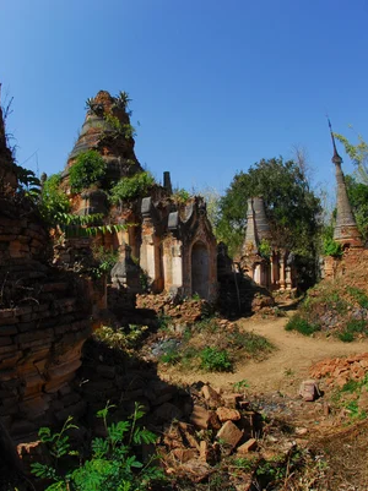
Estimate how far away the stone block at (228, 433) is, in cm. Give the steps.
Edge pixels: (236, 425), (222, 445)
True size ≈ 27.6 cm
Apparent size = sqrt((236 - 222)^2 + (445 - 425)^2) = 24 px
Focal length ≈ 460 px
Depth = focal length * true size / apparent size = 460 * 27.6 / 24 = 529.0 cm
